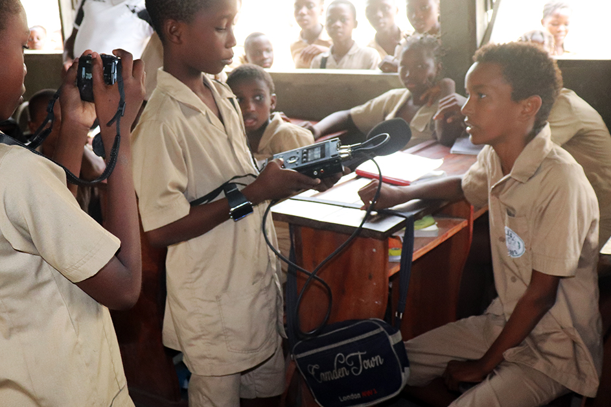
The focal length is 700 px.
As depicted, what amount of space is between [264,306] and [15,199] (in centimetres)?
104

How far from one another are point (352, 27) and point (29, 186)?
4.21m

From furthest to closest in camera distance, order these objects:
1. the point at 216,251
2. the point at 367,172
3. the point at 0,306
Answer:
1. the point at 367,172
2. the point at 216,251
3. the point at 0,306

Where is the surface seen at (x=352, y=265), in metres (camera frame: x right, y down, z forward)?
(0.13, 0.18, 2.01)

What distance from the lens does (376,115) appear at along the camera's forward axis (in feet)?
12.7

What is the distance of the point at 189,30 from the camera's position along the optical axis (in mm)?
1709

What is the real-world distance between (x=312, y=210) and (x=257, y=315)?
0.40 metres

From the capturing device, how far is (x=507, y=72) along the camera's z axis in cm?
205

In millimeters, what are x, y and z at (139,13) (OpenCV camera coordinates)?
(-815, -932, 3375)

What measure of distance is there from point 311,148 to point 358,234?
302mm

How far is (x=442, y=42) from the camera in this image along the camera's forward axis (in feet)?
12.4

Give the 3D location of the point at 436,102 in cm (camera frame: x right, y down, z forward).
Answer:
(65, -51, 359)

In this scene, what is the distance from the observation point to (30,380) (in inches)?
37.6

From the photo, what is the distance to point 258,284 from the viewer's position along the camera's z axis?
5.98ft

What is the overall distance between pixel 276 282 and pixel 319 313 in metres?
0.23

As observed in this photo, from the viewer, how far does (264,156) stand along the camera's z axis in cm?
317

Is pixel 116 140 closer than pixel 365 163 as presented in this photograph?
Yes

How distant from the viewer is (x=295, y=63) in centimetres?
551

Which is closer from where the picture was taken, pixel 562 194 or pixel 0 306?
pixel 0 306

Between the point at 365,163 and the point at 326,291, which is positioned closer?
the point at 326,291

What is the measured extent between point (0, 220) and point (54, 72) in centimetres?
474

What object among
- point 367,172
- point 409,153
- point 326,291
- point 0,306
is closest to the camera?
point 0,306

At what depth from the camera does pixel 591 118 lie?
300 centimetres
